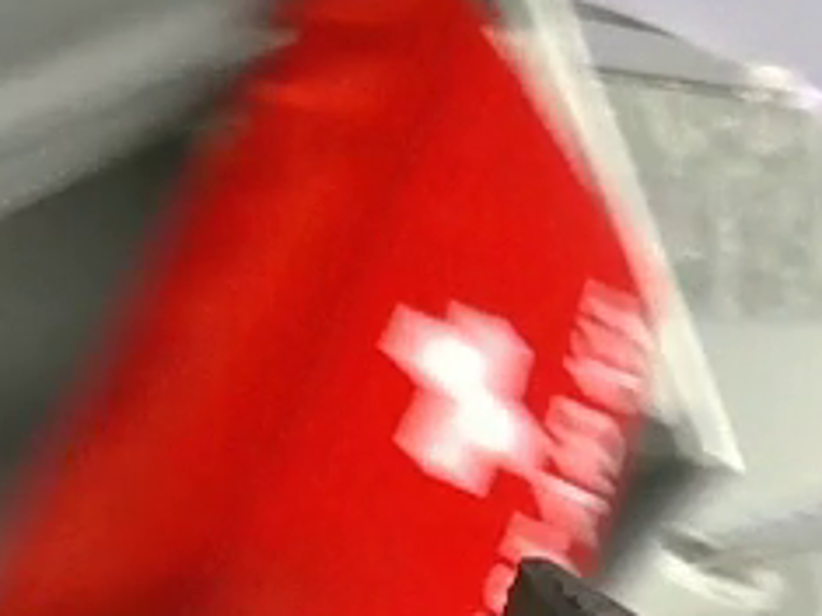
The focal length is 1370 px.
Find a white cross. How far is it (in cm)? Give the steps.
Position in the image: (466, 428)
Edges: (451, 307), (474, 491)
Size in the image = sqrt((474 - 451)^2 + (491 - 307)^2) = 185 px
Real size ≈ 3.5 cm
Distance = focal length * real size / size in the image = 1370 * 3.5 / 185 = 25.9 cm
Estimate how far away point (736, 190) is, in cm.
66.2
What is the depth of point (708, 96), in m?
0.656
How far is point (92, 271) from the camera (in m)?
0.380
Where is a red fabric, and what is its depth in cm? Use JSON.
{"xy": [257, 558], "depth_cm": 22.1}
